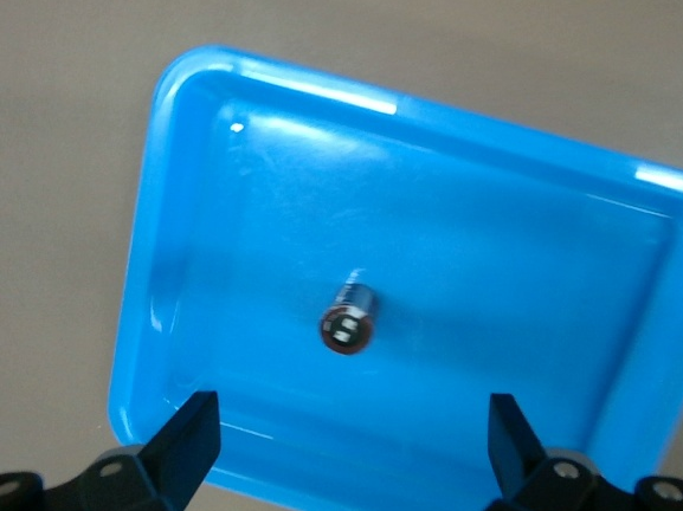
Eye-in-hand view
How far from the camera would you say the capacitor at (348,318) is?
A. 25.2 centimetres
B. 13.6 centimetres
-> A.
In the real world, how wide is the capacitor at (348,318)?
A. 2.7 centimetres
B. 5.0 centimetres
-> A.
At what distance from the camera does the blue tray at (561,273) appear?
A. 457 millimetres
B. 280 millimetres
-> B.
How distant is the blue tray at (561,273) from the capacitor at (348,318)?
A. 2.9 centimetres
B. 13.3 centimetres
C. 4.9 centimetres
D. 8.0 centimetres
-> B.
